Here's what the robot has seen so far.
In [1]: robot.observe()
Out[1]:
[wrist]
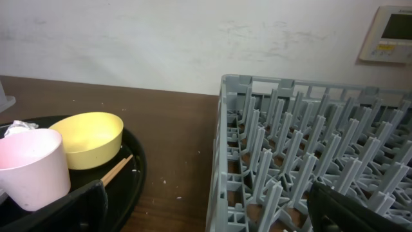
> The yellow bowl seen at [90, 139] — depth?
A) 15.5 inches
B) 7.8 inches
A
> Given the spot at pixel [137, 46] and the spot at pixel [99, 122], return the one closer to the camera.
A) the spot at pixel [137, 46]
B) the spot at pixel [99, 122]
B
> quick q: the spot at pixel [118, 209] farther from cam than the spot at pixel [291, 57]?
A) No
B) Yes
A
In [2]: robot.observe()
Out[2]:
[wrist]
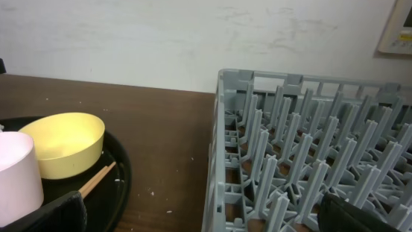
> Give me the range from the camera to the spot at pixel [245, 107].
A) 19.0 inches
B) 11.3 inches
A
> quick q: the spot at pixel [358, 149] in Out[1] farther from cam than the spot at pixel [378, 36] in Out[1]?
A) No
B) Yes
A
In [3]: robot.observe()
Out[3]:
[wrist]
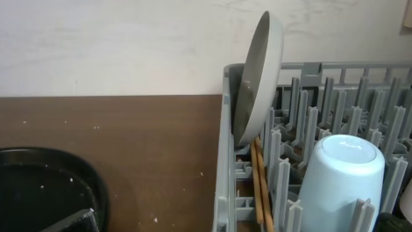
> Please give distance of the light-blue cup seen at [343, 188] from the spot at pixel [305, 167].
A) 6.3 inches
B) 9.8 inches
A
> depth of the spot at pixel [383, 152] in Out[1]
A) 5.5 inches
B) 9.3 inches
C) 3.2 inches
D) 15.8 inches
D
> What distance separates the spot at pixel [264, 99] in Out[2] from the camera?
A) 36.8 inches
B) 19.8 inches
B
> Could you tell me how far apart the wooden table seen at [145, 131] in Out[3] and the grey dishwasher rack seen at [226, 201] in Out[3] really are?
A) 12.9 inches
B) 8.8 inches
A
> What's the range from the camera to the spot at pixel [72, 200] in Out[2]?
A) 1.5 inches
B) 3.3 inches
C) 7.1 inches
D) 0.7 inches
B
